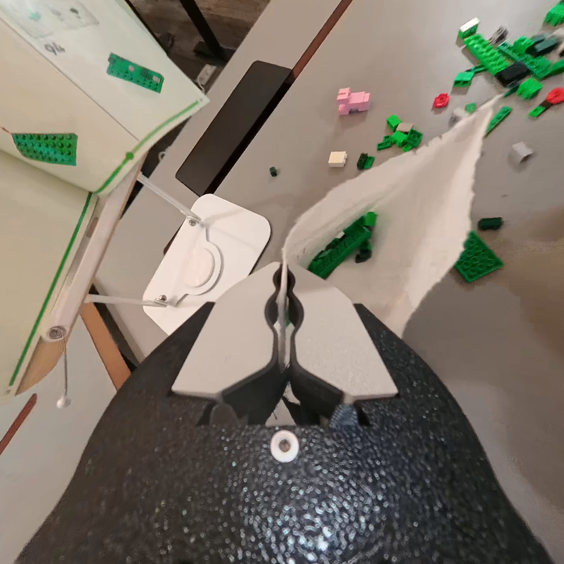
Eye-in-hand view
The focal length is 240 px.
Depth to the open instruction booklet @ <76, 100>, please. ~15.2 cm
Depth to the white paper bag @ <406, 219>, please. ~11.6 cm
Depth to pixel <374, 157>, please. ~29.6 cm
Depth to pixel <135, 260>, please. ~44.1 cm
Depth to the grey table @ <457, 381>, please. ~22.0 cm
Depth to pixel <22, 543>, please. ~33.5 cm
